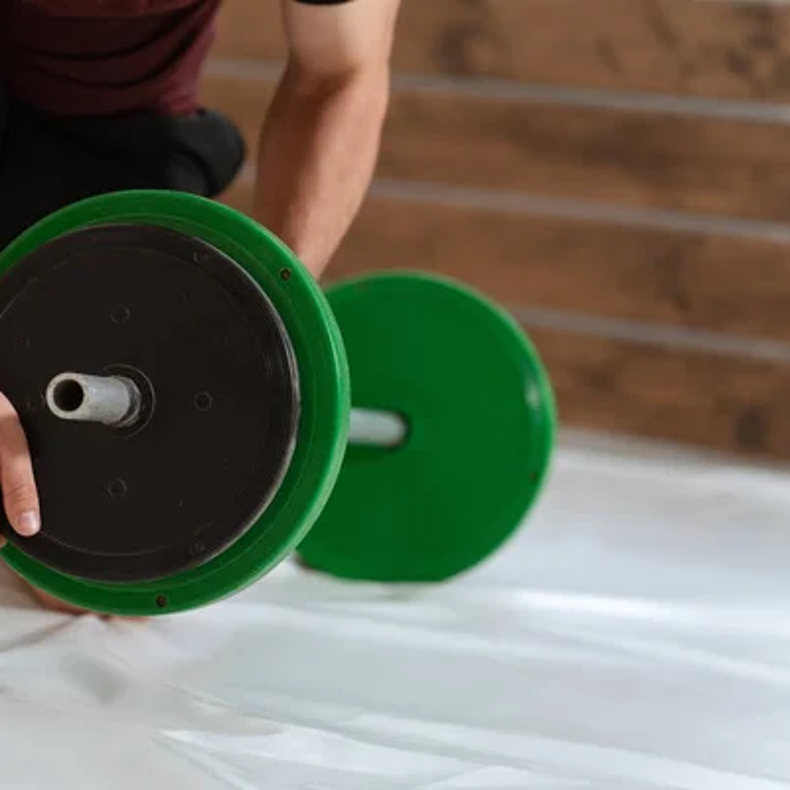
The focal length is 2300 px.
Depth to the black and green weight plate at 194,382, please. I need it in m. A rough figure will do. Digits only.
1.51
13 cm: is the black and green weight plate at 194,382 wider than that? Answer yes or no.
Yes.
